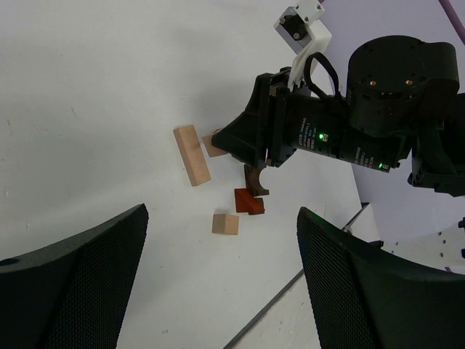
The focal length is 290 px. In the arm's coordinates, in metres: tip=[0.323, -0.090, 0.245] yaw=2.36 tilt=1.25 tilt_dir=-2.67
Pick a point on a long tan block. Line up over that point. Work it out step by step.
Long tan block: at (186, 137)
Where the gripper would land: (81, 227)
Offset right in the picture ≈ 0.122 m
Offset up in the picture ≈ 0.137 m
Picture right, in the arm's axes = (cos(yaw), sin(yaw)) = (cos(2.36), sin(2.36)) = (-0.710, 0.704)
Picture up, in the arm's axes = (-sin(yaw), cos(yaw)) = (-0.704, -0.710)
Move = offset right * picture right + offset up * picture up = 0.122 * (-0.710, 0.704) + 0.137 * (-0.704, -0.710) = (-0.183, -0.011) m
New position = tip + move = (0.323, -0.090) + (-0.183, -0.011) = (0.140, -0.101) m
Length of the move = sqrt((-0.183)^2 + (-0.011)^2) = 0.183 m
Lined up already (within 0.02 m)? 0.183 >= 0.02, so no
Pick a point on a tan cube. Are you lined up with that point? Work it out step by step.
Tan cube: at (225, 223)
Where the gripper would land: (81, 227)
Offset right in the picture ≈ 0.195 m
Offset up in the picture ≈ 0.015 m
Picture right, in the arm's axes = (cos(yaw), sin(yaw)) = (cos(2.36), sin(2.36)) = (-0.710, 0.704)
Picture up, in the arm's axes = (-sin(yaw), cos(yaw)) = (-0.704, -0.710)
Move = offset right * picture right + offset up * picture up = 0.195 * (-0.710, 0.704) + 0.015 * (-0.704, -0.710) = (-0.149, 0.127) m
New position = tip + move = (0.323, -0.090) + (-0.149, 0.127) = (0.174, 0.037) m
Length of the move = sqrt((-0.149)^2 + 0.127^2) = 0.196 m
Lined up (within 0.02 m)? 0.196 >= 0.02, so no
